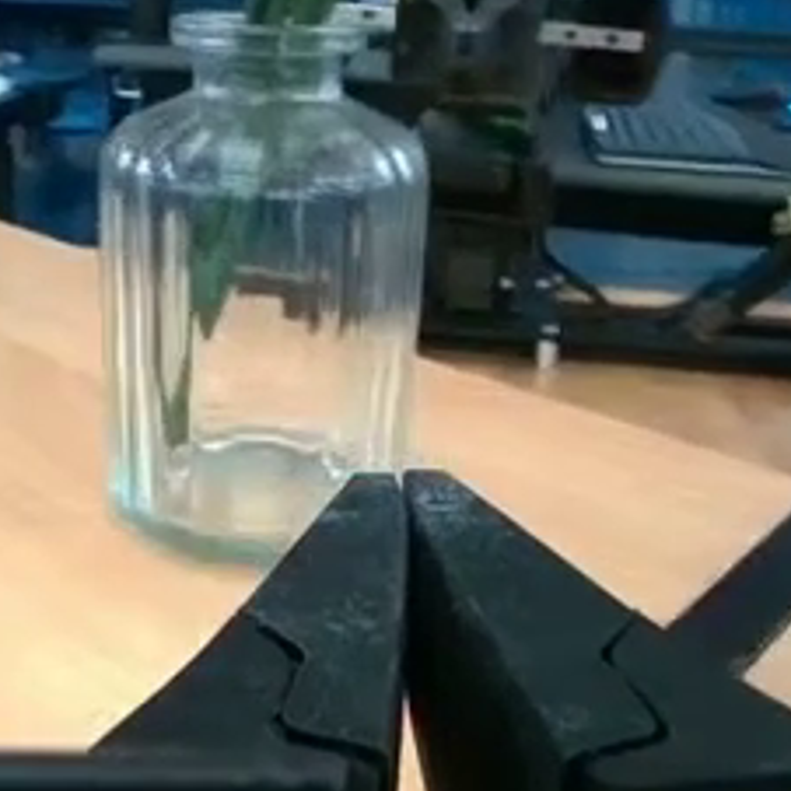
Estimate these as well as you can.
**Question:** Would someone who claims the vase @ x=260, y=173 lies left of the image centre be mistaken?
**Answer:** no

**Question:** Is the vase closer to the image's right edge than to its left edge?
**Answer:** no

